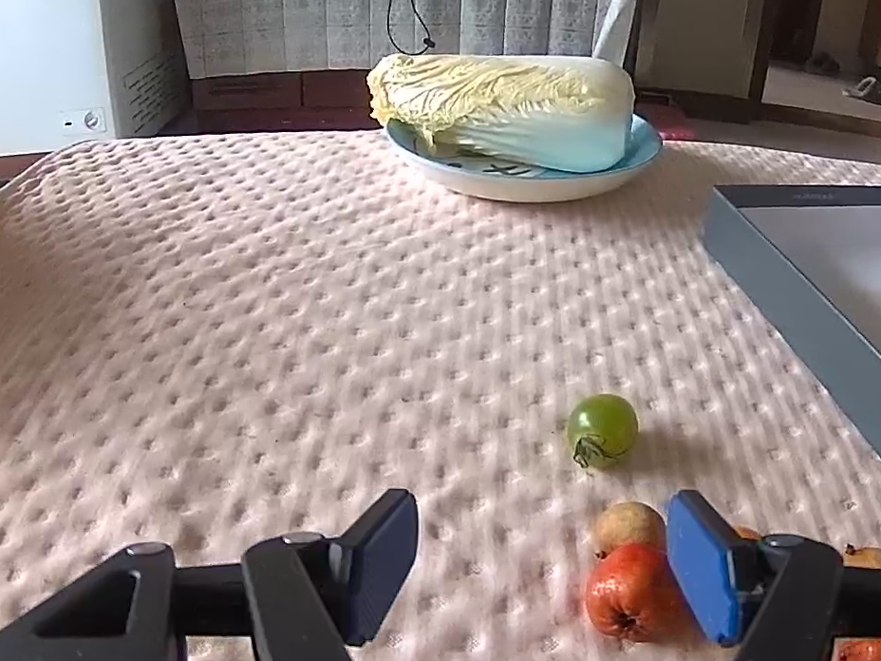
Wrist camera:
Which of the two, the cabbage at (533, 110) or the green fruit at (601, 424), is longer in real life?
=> The cabbage.
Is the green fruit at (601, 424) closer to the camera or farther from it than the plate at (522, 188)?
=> Closer.
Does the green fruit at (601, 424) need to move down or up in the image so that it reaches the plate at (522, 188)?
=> Up.
